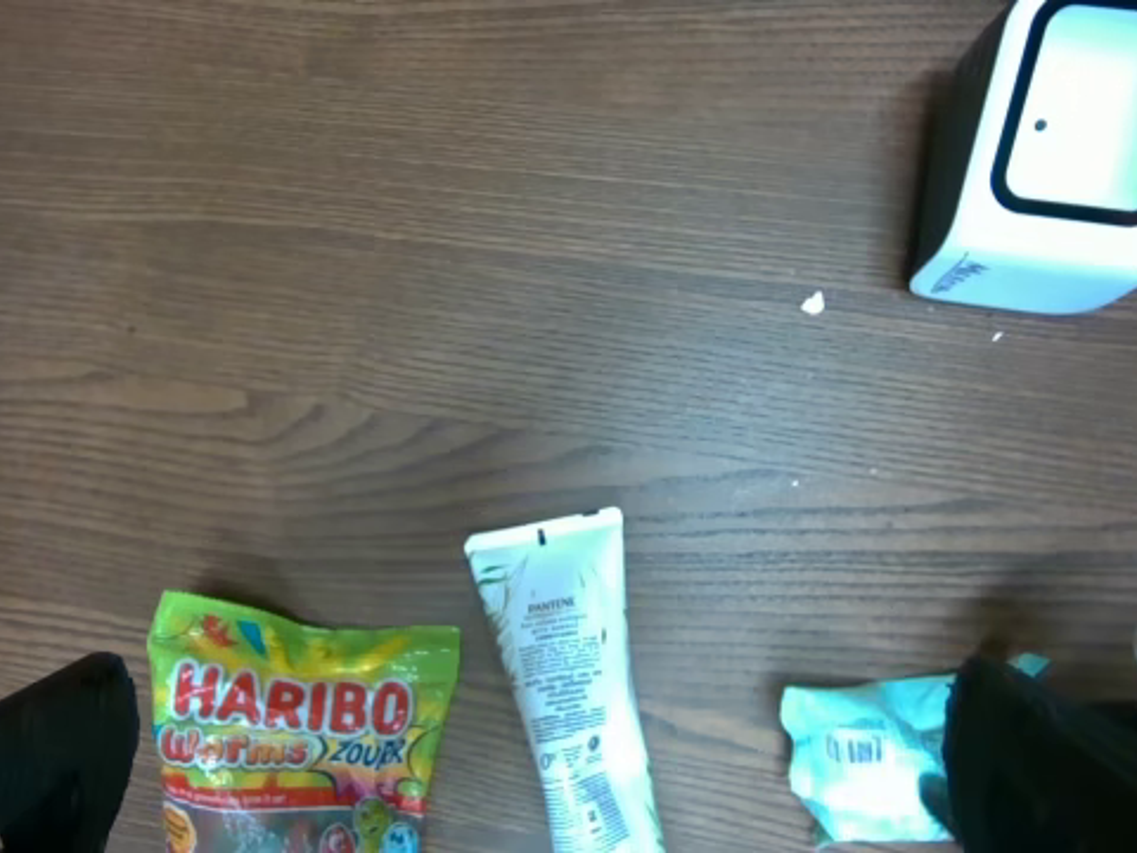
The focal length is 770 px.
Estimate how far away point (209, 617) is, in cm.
35.4
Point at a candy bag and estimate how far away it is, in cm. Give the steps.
Pixel: (297, 709)
Endpoints: (155, 722), (444, 722)
Span in the image = 444 − 155 = 289 px
True span ≈ 12.9 cm
Distance from the camera = focal length × true span ÷ span in the image = 770 × 12.9 ÷ 289 = 34.4 cm
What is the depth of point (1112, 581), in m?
0.364
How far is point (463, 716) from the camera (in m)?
0.377
